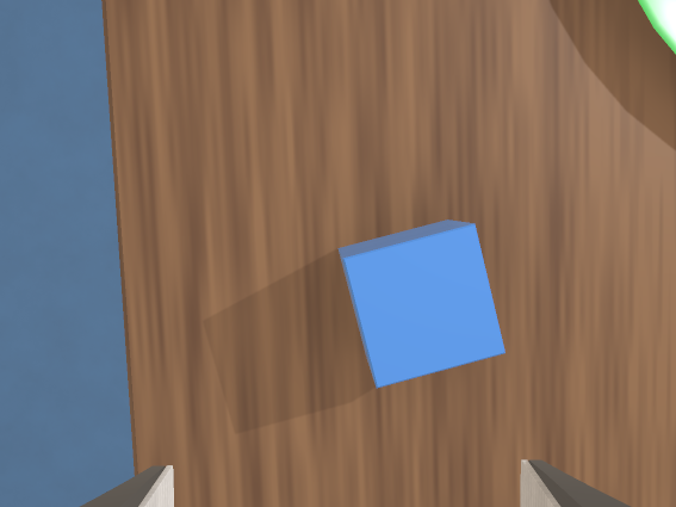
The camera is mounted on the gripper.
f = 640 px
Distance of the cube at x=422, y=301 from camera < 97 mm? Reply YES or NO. NO
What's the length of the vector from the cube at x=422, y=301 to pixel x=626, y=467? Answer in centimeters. Around 12.0 cm, point to point.
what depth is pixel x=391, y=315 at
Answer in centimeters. The camera is 19.2 cm from pixel x=391, y=315.
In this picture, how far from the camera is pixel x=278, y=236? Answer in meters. 0.230 m.
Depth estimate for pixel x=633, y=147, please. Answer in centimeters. Roughly 23.2 cm from the viewpoint.
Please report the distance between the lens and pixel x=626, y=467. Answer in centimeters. 24.2 cm or so.
